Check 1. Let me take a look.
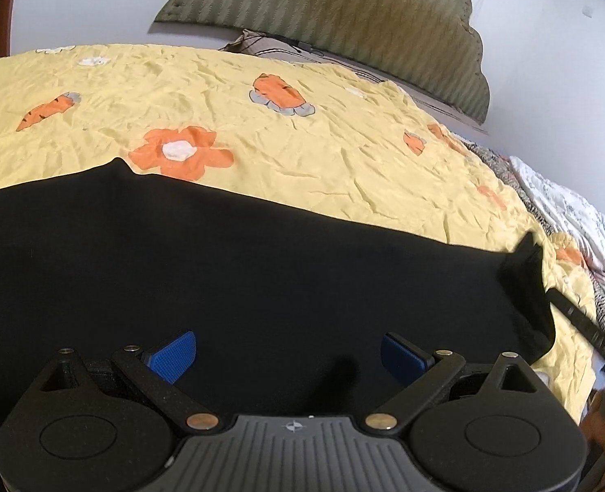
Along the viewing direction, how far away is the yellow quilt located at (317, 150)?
0.345 m
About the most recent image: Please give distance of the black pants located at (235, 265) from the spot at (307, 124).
0.281 m
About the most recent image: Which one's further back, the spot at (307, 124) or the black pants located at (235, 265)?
The spot at (307, 124)
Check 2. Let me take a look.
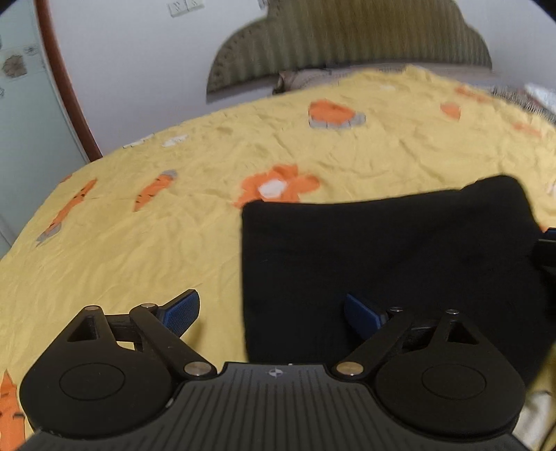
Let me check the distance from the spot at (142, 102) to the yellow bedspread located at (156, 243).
1.266 m
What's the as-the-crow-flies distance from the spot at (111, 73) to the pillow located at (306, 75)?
1.017 m
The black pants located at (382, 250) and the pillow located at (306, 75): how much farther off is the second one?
0.795 m
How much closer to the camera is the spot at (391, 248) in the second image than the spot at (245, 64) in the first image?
0.372 m
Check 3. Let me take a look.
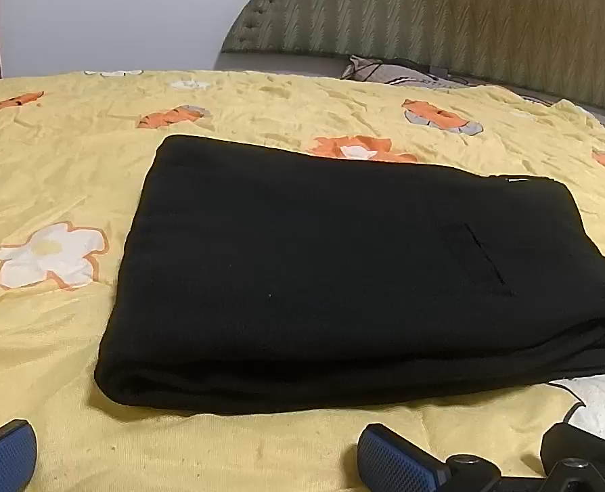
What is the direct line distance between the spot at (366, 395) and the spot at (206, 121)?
0.397 m
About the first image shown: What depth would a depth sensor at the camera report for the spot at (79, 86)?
0.293 m
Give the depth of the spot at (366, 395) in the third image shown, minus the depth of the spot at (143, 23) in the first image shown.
-0.715 m
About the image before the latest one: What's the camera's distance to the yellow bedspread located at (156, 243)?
0.262 m
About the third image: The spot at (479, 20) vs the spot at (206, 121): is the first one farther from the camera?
Yes
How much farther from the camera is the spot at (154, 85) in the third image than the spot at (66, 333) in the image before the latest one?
0.608 m
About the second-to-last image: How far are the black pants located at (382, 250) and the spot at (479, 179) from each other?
0.166 m
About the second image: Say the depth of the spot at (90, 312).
0.080 m
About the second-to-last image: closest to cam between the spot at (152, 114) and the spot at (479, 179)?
The spot at (479, 179)
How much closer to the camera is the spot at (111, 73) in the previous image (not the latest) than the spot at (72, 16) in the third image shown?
0.365 m
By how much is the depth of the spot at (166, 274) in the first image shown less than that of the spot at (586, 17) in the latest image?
1.304 m
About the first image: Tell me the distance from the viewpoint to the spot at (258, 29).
1.063 m
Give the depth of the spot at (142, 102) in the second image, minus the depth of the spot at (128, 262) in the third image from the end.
0.983 m
